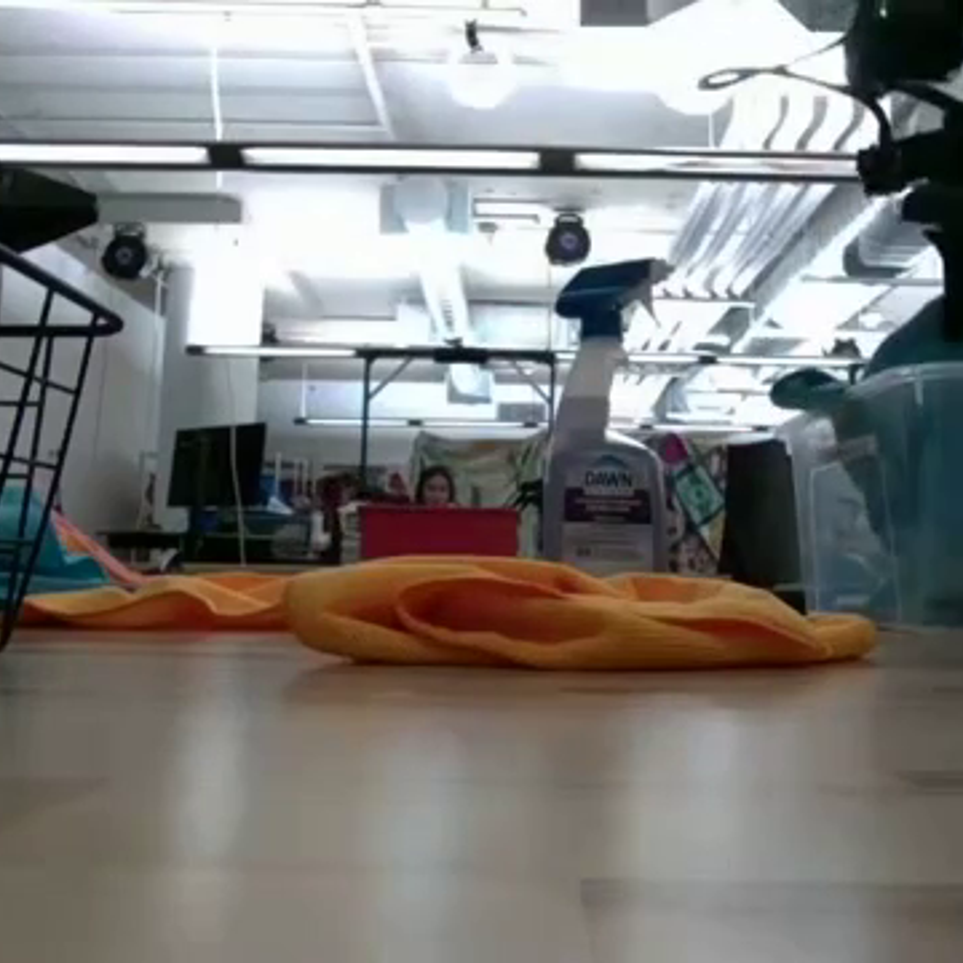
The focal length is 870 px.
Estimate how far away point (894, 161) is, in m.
0.551
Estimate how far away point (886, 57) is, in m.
0.556
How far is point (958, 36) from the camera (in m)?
0.532
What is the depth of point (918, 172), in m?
0.559
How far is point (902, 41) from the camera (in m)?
0.544
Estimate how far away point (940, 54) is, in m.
0.546
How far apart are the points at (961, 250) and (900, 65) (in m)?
0.123
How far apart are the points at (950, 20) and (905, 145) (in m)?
0.075
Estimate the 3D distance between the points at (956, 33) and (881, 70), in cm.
4.7
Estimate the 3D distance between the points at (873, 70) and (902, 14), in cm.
3.6
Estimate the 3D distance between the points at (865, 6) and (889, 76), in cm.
4.5
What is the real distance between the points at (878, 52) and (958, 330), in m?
0.187
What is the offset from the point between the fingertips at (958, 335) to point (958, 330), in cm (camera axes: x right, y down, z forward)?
-0.3, -0.3, -0.6
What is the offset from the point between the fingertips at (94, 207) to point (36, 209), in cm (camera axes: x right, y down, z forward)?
-1.8, 0.7, -1.8
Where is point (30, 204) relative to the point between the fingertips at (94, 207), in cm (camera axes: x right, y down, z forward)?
-1.9, 0.5, -2.0
